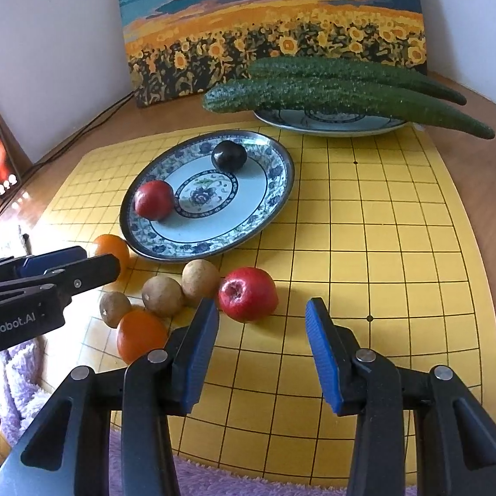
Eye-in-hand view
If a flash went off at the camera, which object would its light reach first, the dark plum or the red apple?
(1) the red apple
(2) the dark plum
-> 1
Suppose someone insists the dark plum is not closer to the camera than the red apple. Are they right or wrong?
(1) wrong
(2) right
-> 2
